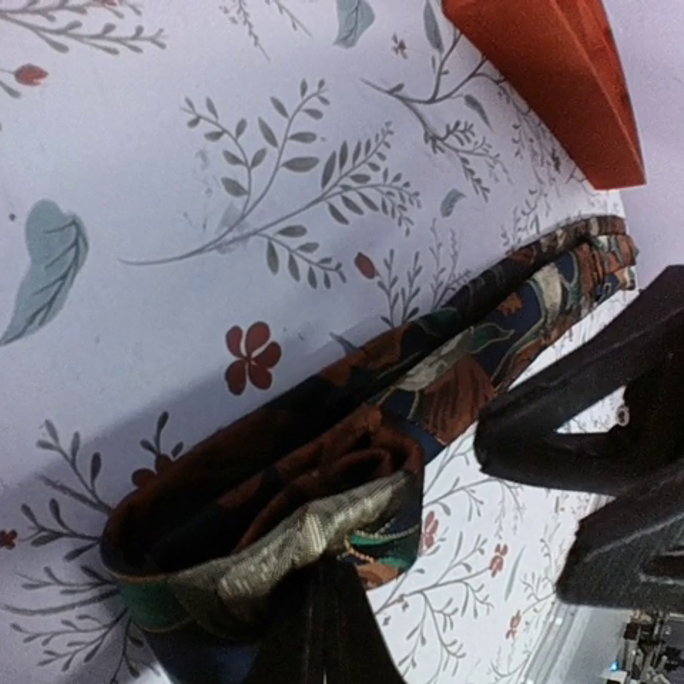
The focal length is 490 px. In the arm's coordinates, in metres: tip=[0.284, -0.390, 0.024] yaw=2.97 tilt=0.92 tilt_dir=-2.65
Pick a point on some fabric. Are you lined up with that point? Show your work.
Fabric: pixel (257, 513)
Where the gripper would land, going straight down: (263, 555)
Offset right in the image: about -0.012 m
Offset up in the image: about 0.016 m
Image right, in the arm's axes = (cos(yaw), sin(yaw)) = (cos(2.97), sin(2.97)) = (-0.985, 0.171)
Image up, in the arm's axes = (-sin(yaw), cos(yaw)) = (-0.171, -0.985)
Move = offset right * image right + offset up * image up = -0.012 * (-0.985, 0.171) + 0.016 * (-0.171, -0.985) = (0.009, -0.018) m
Goal = tip + move = (0.284, -0.390) + (0.009, -0.018) = (0.293, -0.408) m
Length of the move = sqrt(0.009^2 + (-0.018)^2) = 0.02012 m
Lined up (within 0.02 m)? 0.02012 >= 0.02, so no
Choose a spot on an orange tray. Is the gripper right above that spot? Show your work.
Orange tray: pixel (550, 46)
Where the gripper would land, going straight down: (263, 555)
Offset right in the image: about 0.147 m
Offset up in the image: about 0.206 m
Image right, in the arm's axes = (cos(yaw), sin(yaw)) = (cos(2.97), sin(2.97)) = (-0.985, 0.171)
Image up, in the arm's axes = (-sin(yaw), cos(yaw)) = (-0.171, -0.985)
Move = offset right * image right + offset up * image up = 0.147 * (-0.985, 0.171) + 0.206 * (-0.171, -0.985) = (-0.180, -0.178) m
Goal = tip + move = (0.284, -0.390) + (-0.180, -0.178) = (0.104, -0.568) m
Length of the move = sqrt((-0.180)^2 + (-0.178)^2) = 0.253 m
Lined up (within 0.02 m)? 0.253 >= 0.02, so no
